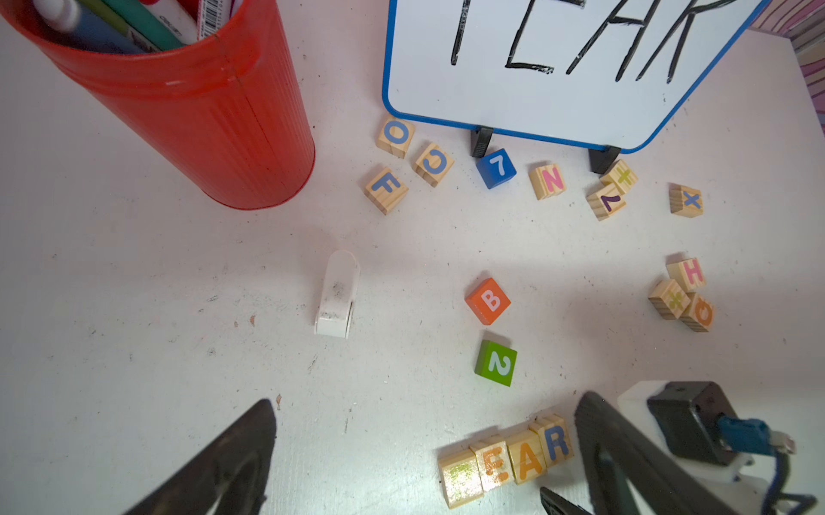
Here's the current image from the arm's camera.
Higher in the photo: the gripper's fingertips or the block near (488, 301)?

The block near (488, 301) is higher in the photo.

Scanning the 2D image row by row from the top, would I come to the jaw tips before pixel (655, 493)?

Yes.

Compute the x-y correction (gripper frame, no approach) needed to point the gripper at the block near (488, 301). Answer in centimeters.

Go 6.9 centimeters to the right and 7.0 centimeters down.

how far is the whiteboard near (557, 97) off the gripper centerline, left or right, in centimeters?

From here, 14.0 centimeters to the right.

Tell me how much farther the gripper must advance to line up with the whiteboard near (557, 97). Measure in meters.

0.252 meters ahead.

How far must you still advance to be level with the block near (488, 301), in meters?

Around 0.157 meters to go.

